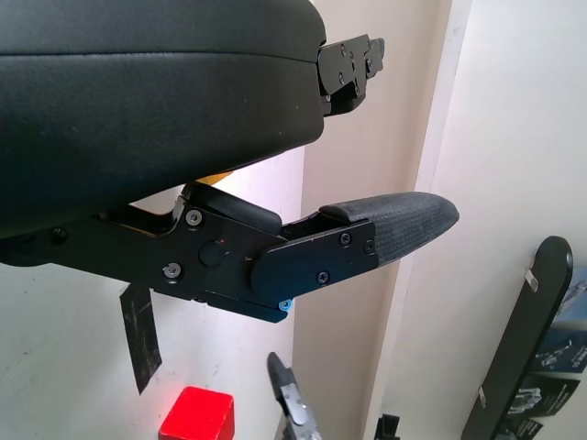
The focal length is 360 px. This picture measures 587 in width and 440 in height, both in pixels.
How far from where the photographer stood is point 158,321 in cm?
25.4

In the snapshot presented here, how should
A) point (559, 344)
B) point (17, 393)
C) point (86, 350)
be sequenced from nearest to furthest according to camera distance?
point (17, 393) → point (86, 350) → point (559, 344)

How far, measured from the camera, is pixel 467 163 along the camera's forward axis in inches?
35.58

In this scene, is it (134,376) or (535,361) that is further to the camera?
(535,361)

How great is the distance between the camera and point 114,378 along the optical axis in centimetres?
21.1

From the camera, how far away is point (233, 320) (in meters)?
0.426

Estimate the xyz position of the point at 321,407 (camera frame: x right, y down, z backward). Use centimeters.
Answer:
(10.7, 71.1, -133.6)

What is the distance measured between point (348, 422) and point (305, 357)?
35.7 cm

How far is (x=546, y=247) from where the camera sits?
0.937 m

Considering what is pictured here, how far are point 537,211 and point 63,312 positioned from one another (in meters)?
1.065

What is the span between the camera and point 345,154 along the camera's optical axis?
37.44 inches

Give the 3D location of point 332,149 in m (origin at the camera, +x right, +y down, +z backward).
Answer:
(0.105, -0.178, -0.952)

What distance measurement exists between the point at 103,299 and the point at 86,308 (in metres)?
0.012

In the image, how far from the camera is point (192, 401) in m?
0.297

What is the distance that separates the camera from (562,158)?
863 mm

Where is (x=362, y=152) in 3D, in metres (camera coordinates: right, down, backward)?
(0.183, -0.169, -0.941)

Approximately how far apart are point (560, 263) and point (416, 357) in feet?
1.791

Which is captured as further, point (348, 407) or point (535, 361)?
point (348, 407)

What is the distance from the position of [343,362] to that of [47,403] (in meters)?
1.163

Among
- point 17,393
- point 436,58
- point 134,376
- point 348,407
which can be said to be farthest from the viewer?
point 348,407

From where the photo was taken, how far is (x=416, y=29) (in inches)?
31.46

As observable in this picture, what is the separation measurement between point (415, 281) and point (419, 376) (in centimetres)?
40.3

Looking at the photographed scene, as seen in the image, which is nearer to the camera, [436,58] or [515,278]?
[436,58]
